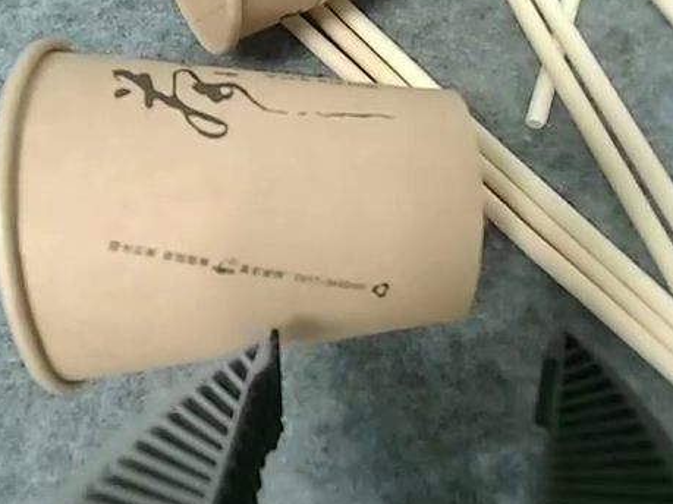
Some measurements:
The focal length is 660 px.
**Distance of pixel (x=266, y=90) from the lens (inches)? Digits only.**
5.1

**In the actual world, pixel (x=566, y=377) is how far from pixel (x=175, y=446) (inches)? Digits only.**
2.4

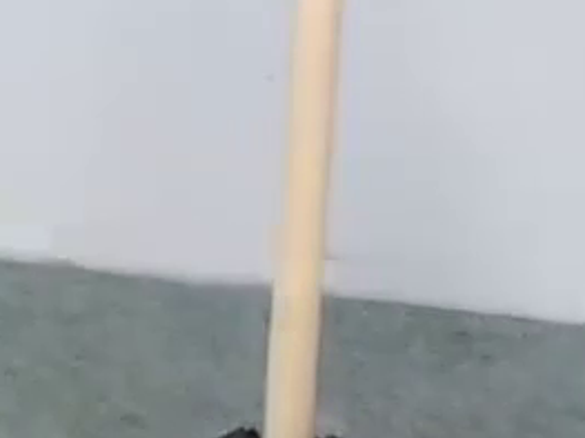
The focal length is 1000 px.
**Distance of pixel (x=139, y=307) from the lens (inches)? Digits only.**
18.5

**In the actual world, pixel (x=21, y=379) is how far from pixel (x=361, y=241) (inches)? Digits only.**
7.0

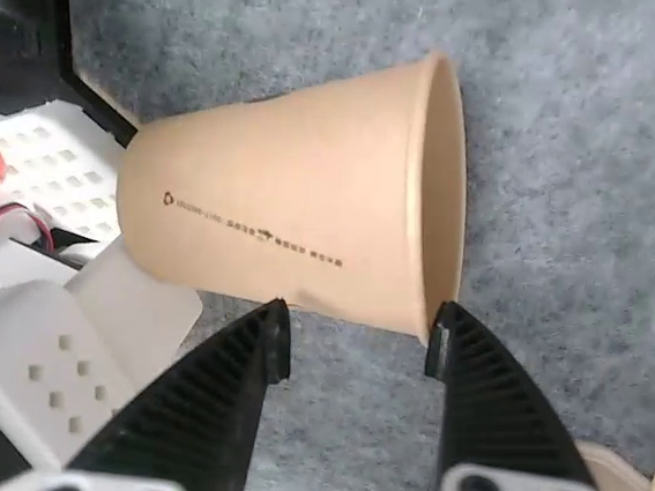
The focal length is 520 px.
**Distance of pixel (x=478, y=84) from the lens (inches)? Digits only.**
6.0

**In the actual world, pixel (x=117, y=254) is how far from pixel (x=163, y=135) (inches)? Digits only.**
1.7

